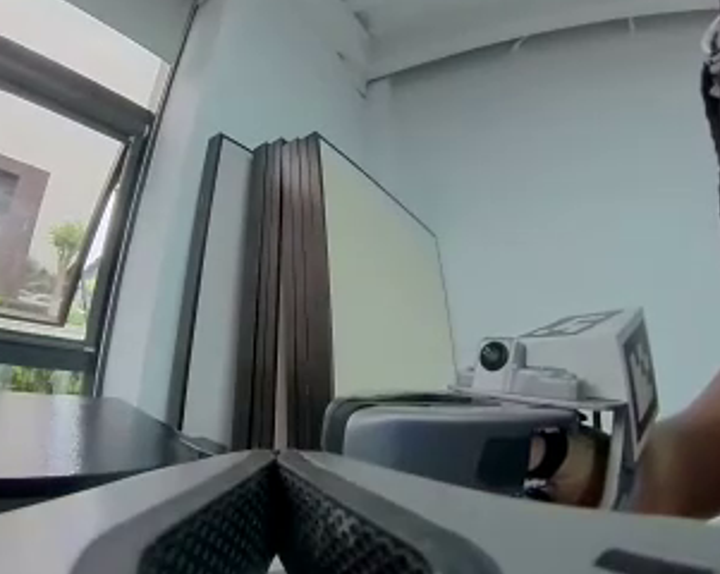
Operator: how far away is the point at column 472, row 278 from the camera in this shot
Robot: 5.1 ft
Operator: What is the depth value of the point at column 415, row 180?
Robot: 5.8 ft
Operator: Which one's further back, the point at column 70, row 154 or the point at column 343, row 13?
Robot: The point at column 343, row 13
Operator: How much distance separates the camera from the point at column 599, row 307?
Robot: 4.3 ft
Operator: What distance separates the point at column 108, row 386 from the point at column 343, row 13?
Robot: 6.6 ft
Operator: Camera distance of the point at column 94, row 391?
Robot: 3.0 ft
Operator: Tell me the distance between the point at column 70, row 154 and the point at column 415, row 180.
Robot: 4.9 ft
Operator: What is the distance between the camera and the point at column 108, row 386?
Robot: 3.0 ft
